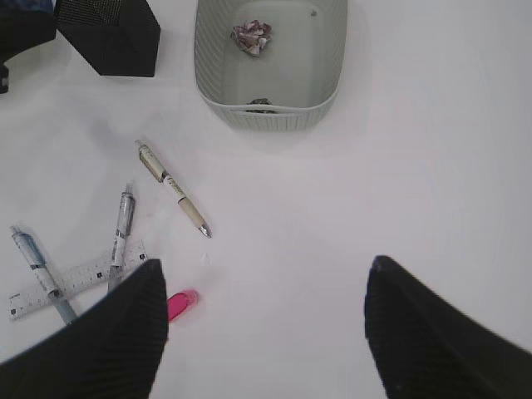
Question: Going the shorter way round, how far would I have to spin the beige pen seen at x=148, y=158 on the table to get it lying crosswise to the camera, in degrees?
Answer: 50

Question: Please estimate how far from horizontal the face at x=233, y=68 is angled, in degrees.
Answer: 12

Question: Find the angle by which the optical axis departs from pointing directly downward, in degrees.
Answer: 12

